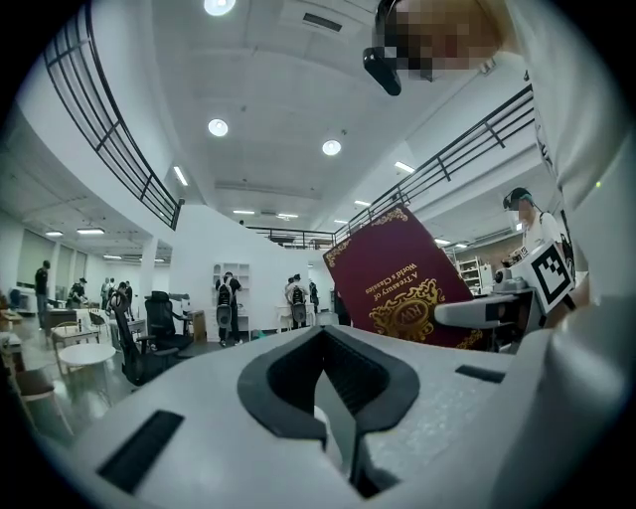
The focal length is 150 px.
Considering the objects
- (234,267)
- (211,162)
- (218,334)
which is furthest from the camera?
(211,162)

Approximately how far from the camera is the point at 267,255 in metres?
4.101

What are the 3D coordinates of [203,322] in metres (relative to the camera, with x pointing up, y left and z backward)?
(-1.697, 2.792, -2.895)

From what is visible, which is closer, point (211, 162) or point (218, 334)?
point (218, 334)

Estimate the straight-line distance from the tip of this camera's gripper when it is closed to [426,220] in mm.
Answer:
3637

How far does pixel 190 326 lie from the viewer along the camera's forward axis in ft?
8.041

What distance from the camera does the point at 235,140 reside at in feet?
12.956

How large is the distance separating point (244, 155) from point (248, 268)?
13.903 feet

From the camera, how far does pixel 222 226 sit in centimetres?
376.5

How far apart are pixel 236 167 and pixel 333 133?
3.983 meters

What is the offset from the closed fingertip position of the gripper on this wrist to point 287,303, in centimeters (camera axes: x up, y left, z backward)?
(-134.1, 85.6, -379.0)

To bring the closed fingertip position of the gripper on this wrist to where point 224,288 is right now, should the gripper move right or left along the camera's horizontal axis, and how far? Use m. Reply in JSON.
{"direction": "left", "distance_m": 1.905}

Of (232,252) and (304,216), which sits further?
(304,216)

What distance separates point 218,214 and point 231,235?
0.806 m

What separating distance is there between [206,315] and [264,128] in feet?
18.106

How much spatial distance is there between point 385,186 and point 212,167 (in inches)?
299.39

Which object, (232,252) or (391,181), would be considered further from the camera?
(391,181)

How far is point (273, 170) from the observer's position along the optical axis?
5.597 m

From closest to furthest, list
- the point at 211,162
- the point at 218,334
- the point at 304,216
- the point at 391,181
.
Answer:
the point at 218,334, the point at 211,162, the point at 391,181, the point at 304,216

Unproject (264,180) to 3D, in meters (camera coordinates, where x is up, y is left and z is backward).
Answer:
(3.235, 2.425, -6.134)

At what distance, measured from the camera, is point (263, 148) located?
4.511 meters

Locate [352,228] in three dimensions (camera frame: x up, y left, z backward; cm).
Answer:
(98.1, -134.2, -591.2)

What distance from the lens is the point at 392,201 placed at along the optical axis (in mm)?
4303

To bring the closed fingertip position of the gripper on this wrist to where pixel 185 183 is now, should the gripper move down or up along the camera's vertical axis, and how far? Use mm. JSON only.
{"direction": "up", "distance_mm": 2888}

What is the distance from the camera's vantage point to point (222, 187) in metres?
6.095

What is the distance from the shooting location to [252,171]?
550.0 centimetres

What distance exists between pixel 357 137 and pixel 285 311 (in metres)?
5.647
